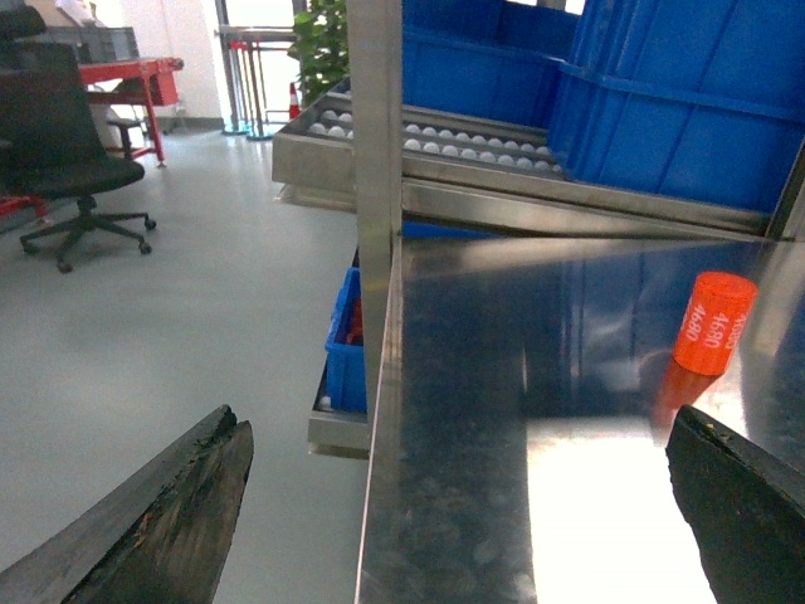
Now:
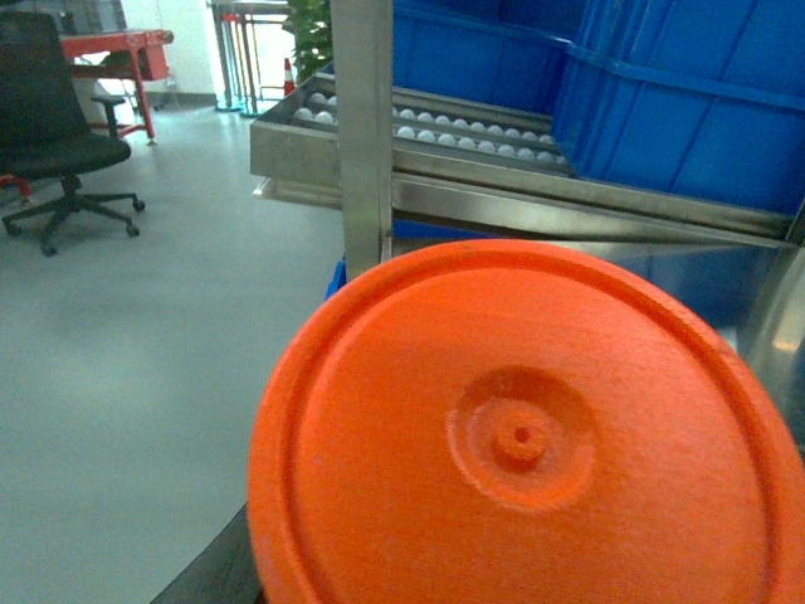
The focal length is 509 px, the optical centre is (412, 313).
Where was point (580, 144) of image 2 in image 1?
[573, 152]
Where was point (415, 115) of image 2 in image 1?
[420, 129]
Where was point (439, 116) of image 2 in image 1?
[442, 130]
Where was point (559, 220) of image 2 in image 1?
[555, 219]
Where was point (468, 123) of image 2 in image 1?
[469, 137]
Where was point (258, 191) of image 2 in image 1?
[277, 198]
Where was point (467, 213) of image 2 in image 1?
[470, 213]
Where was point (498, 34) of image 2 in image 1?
[496, 55]
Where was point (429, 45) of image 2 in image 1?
[432, 66]
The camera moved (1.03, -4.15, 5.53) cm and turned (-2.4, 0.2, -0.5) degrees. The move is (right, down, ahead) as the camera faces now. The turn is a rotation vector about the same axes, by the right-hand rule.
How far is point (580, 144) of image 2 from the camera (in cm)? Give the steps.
Same point in image 1: (573, 152)
Lens distortion: small
Without the rotation = (573, 152) rotated by (2.4, -0.2, 0.5) degrees = (575, 130)
Parallax in y = 130 - 144 = -14 px
Pixels from centre = 130 - 313 = -183 px
Depth = (focal length * move down - pixels from centre * move ahead) / parallax = (509 * (-4.15) - (-183) * 5.53) / (-14) = (-2112.35 - (-1011.99)) / (-14) = -1100.36 / (-14) = 78.6 cm
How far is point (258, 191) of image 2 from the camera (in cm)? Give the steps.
Same point in image 1: (277, 198)
Lens distortion: small
Without the rotation = (277, 198) rotated by (2.4, -0.2, 0.5) degrees = (275, 174)
Parallax in x = 275 - 258 = 17 px
Pixels from centre = 275 - 412 = -137 px
Depth = (focal length * move right - pixels from centre * move ahead) / parallax = (509 * 1.03 - (-137) * 5.53) / 17 = (524.27 - (-757.61)) / 17 = 1281.88 / 17 = 75.4 cm
